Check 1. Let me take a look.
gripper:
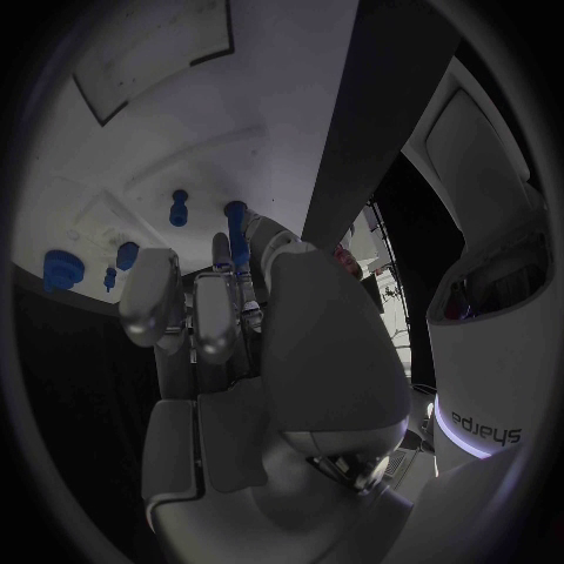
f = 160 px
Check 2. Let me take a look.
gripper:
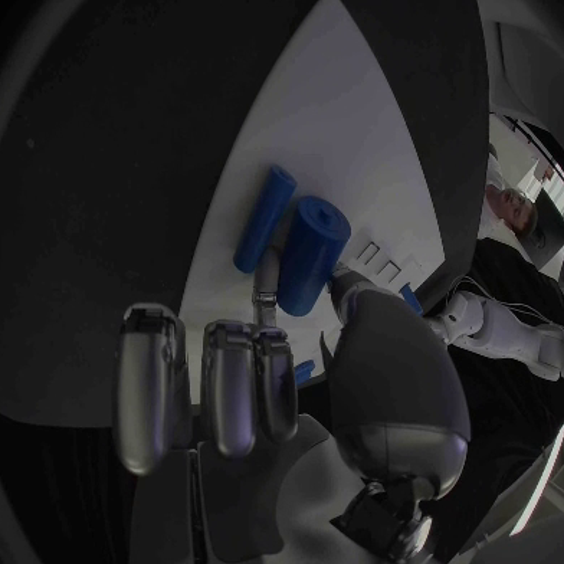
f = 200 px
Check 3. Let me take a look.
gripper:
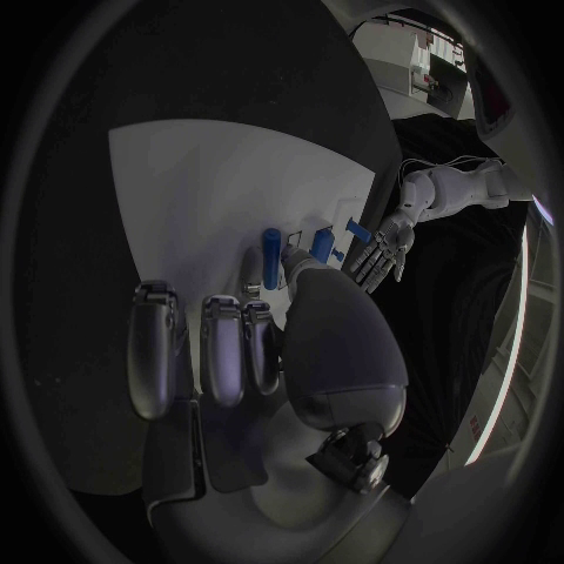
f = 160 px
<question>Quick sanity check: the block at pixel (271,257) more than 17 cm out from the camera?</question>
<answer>no</answer>
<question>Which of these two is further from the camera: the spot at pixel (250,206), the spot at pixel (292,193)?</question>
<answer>the spot at pixel (292,193)</answer>
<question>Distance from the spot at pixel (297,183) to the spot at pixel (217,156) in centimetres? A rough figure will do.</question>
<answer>7 cm</answer>
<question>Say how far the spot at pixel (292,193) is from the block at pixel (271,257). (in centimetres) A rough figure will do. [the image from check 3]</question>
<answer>5 cm</answer>
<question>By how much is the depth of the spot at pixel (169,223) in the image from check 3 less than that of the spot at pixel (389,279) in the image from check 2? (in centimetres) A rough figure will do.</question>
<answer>12 cm</answer>
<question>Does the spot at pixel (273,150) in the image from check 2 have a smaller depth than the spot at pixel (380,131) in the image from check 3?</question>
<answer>yes</answer>
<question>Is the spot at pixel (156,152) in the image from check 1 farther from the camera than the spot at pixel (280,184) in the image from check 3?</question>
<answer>no</answer>
